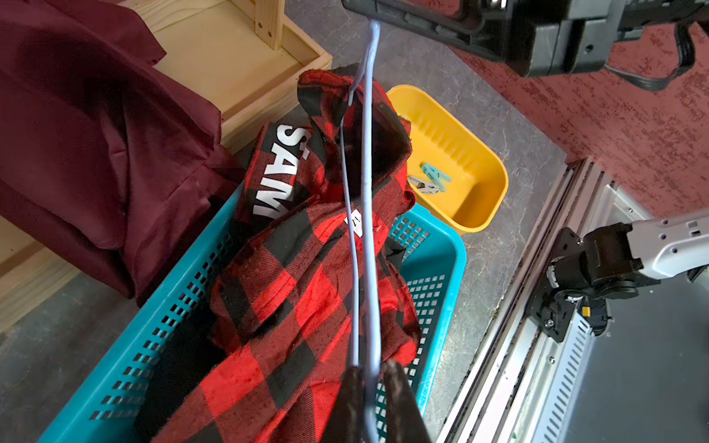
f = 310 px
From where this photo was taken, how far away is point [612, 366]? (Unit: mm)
490 mm.

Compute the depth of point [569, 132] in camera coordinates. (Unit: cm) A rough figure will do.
65 cm.

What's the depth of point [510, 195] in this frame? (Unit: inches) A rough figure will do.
22 in.

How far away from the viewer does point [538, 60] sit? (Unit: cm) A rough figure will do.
11 cm.

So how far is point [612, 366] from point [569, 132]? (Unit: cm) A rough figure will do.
44 cm.

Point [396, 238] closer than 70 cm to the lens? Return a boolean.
True

